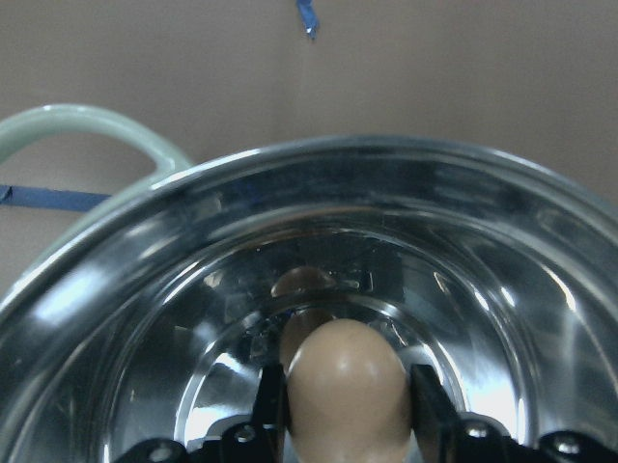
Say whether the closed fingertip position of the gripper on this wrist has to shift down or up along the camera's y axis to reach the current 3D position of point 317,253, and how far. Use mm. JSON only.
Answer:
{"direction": "up", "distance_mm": 49}

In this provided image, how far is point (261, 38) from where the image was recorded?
23.6 cm

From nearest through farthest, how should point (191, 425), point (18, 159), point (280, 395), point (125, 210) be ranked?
point (125, 210)
point (280, 395)
point (191, 425)
point (18, 159)

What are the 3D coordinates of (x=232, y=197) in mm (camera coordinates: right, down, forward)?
(-21, -9, 116)

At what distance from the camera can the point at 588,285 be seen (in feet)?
0.451

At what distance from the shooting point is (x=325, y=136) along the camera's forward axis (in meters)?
0.241

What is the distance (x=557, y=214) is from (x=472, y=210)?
2.2cm

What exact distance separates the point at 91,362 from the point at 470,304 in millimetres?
149

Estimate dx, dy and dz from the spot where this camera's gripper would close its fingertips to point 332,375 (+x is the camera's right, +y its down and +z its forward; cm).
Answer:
(-0.6, -1.4, -2.2)

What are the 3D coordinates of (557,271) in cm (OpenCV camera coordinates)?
(7.8, 1.3, 14.2)

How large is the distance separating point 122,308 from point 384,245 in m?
0.107

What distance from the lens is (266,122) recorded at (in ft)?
0.776

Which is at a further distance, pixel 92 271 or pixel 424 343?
pixel 424 343

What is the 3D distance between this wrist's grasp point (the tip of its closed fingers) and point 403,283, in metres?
0.058

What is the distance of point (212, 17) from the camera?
0.233m

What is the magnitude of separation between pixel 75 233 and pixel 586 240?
0.135 m

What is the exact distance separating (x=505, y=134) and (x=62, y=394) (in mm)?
243

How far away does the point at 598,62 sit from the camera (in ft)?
0.853

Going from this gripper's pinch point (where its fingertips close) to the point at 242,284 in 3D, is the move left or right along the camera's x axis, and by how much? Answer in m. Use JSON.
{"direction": "left", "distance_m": 0.042}

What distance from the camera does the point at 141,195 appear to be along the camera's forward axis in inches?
4.10

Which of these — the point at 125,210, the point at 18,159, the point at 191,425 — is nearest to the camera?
the point at 125,210

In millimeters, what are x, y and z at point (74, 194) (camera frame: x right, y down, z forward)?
(-120, -18, 225)

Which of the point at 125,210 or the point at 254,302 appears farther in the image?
the point at 254,302

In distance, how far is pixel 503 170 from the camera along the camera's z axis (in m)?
0.116

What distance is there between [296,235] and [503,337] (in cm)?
9.6

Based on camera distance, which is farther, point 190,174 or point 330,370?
point 330,370

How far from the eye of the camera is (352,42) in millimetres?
242
